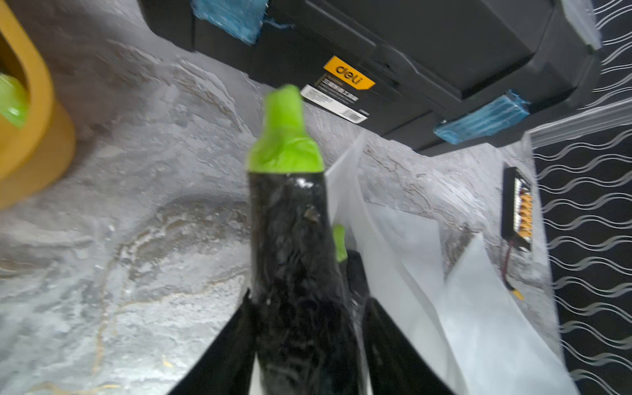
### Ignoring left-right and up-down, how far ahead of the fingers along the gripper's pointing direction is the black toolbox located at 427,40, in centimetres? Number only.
13.3

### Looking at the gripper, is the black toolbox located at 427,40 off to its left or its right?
right

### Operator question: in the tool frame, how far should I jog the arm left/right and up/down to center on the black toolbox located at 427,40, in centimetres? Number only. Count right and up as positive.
8.8, 10.5

